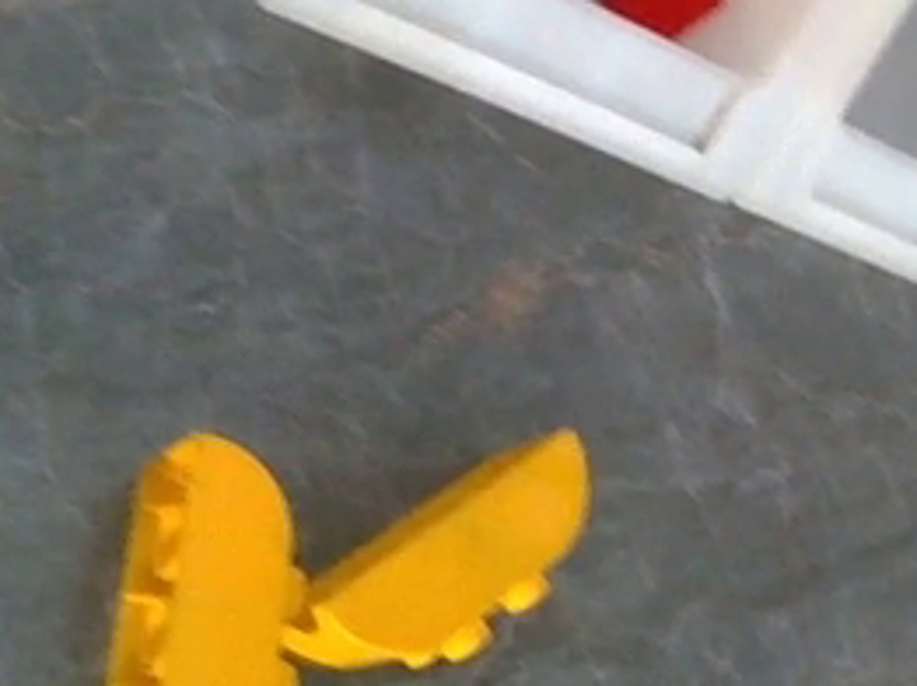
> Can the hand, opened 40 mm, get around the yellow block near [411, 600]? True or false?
true
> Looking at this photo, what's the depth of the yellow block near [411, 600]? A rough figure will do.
244 mm
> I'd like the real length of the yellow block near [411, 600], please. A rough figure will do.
59 mm
